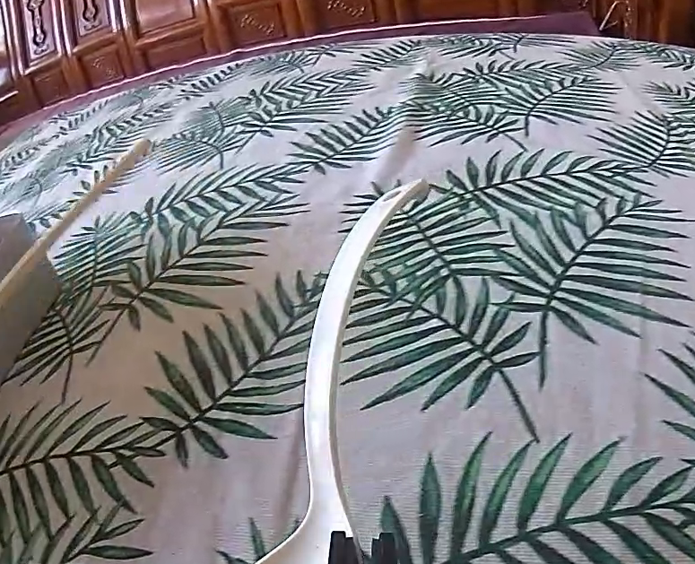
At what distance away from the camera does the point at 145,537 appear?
6.56 inches

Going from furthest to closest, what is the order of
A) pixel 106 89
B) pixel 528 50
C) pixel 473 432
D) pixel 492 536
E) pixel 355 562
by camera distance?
pixel 106 89
pixel 528 50
pixel 473 432
pixel 492 536
pixel 355 562

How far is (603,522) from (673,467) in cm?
3.3

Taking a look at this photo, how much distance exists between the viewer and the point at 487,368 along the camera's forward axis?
19.6 centimetres

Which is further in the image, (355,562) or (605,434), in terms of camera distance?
(605,434)

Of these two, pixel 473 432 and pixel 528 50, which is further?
pixel 528 50

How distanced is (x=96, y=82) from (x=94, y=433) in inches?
59.50

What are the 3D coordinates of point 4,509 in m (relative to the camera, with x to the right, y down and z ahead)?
(-0.148, 0.087, 0.188)

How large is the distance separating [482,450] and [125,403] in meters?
0.15

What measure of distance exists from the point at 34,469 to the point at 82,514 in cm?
4.3

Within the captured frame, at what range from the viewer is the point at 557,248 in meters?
0.24

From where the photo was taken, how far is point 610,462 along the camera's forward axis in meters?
0.16

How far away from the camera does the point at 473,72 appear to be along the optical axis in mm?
463

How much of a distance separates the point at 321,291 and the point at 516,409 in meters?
0.11

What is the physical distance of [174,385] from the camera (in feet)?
0.73

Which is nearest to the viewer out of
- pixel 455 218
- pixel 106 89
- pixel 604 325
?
pixel 604 325

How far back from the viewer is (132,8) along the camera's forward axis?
4.256 feet

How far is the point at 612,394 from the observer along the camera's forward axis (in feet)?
0.58

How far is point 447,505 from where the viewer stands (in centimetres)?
15.6

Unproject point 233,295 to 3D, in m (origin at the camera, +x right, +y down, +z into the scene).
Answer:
(-0.054, 0.005, 0.262)

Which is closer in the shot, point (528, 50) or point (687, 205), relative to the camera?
point (687, 205)

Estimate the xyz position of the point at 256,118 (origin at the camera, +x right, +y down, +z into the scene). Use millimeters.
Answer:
(-75, -141, 453)

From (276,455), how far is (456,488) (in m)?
0.06
